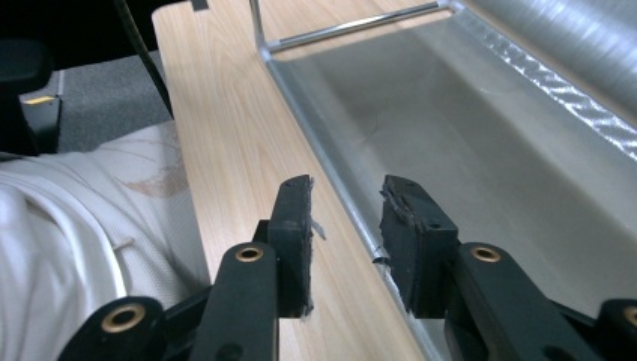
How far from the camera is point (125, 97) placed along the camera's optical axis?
124.8 cm

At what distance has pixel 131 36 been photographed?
1.015ft

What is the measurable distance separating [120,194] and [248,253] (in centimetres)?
30.1

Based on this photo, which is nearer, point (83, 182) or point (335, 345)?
point (335, 345)

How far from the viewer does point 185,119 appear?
320mm

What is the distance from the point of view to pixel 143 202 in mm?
320

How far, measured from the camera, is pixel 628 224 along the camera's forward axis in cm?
24.0

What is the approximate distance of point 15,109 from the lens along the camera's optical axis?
0.37 metres

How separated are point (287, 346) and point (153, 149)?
0.852ft

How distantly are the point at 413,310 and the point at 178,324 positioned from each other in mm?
55

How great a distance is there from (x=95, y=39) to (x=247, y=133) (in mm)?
1052

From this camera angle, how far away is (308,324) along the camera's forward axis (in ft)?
0.68

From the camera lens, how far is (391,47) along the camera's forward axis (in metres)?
0.38

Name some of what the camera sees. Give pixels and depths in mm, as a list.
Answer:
- corner post (259, 24): 354 mm

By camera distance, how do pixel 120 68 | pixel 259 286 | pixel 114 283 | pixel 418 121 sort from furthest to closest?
pixel 120 68, pixel 418 121, pixel 114 283, pixel 259 286

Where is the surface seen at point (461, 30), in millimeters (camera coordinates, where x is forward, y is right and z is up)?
(393, 176, 183)

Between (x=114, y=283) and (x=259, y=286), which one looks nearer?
(x=259, y=286)

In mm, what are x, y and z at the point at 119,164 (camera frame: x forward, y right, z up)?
(336, -205, 17)
